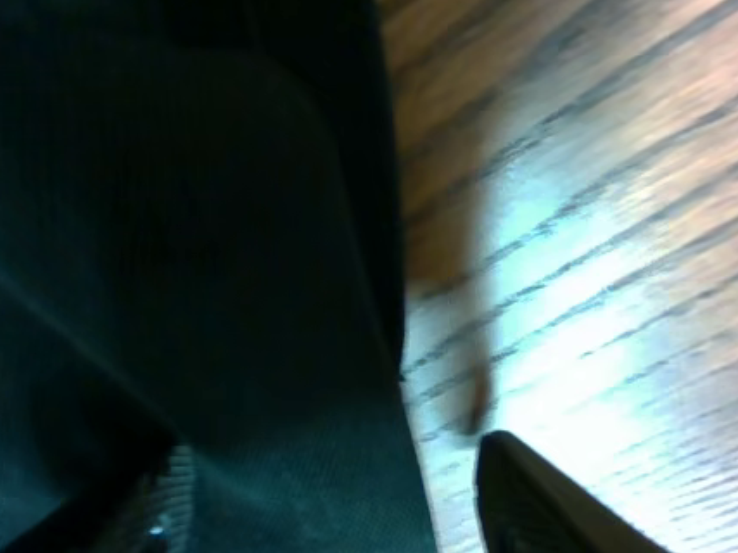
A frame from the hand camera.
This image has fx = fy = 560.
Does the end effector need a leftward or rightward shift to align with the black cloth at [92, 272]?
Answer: My answer: left.
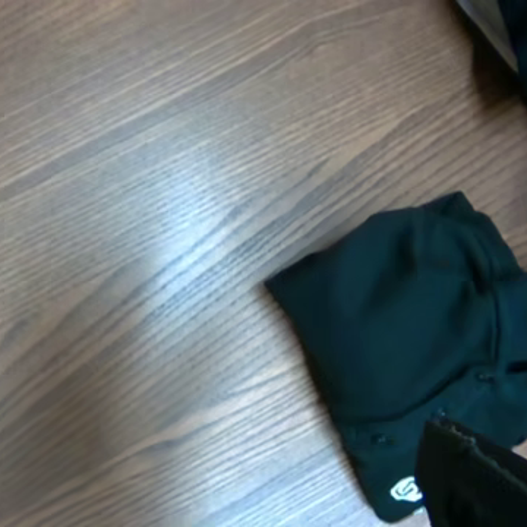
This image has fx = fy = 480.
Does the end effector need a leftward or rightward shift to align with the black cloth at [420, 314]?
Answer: My answer: right.
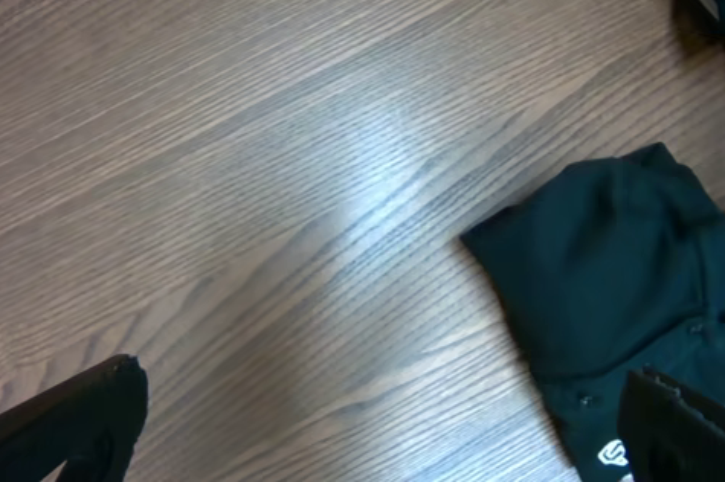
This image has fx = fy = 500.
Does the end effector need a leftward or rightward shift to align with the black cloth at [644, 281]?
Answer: My answer: right.
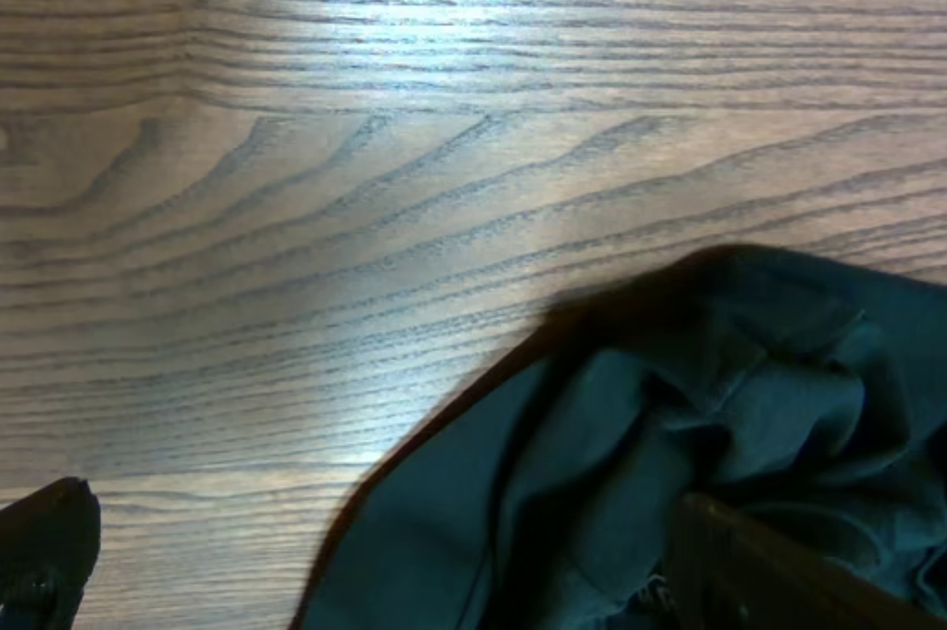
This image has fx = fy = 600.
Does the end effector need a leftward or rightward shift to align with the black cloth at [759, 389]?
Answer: My answer: right.
